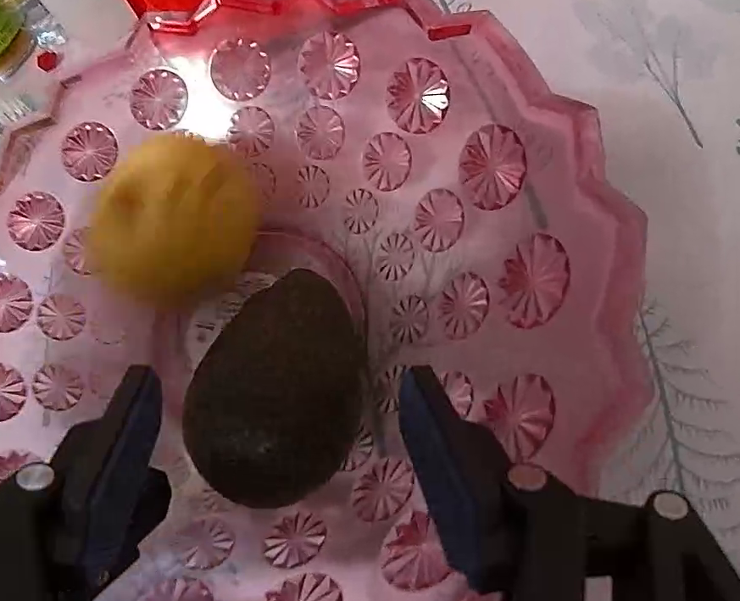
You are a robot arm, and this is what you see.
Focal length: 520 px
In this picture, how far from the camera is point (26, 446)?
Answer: 17.4 centimetres
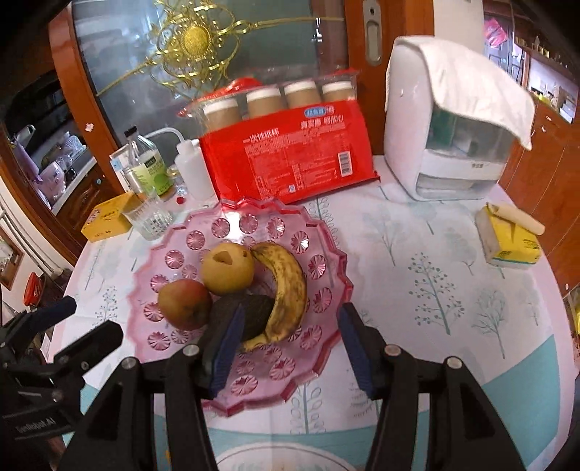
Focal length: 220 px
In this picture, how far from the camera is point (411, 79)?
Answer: 21.6 centimetres
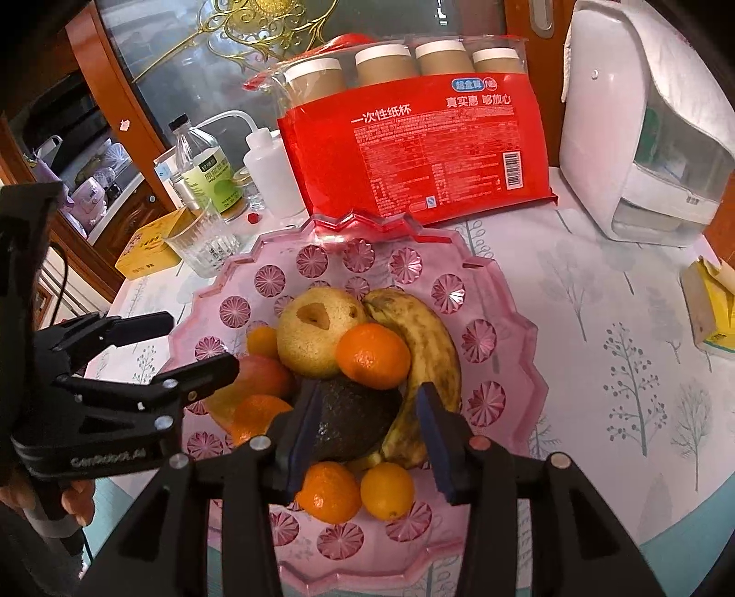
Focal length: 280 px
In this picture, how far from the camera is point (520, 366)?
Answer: 14.3 centimetres
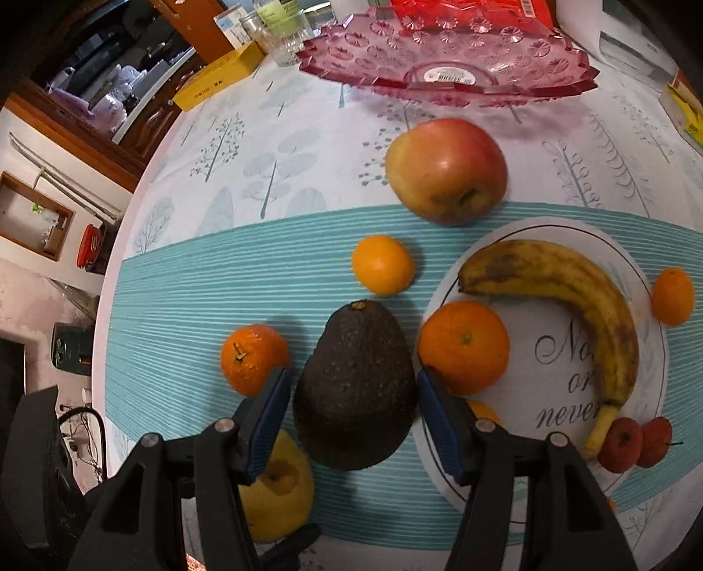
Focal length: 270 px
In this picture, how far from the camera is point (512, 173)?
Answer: 15.4 centimetres
